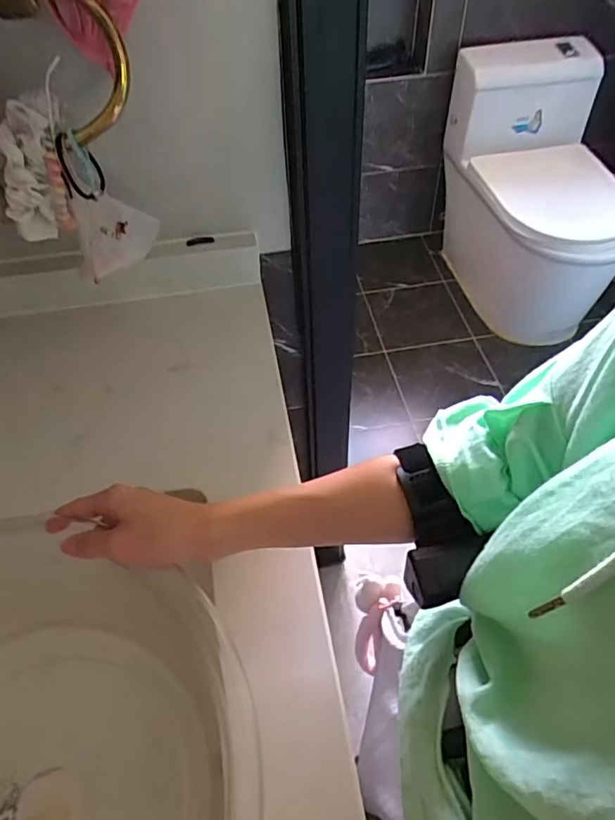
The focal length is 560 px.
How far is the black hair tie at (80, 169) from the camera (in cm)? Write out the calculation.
Opposite edges: (60, 131), (96, 201)
Actual size ~ 6.6 cm
Size in pixels = sqrt((96 - 60)**2 + (201 - 131)**2) = 79 px
Distance = focal length * actual size / size in pixels = 560 * 6.6 / 79 = 46.8 cm
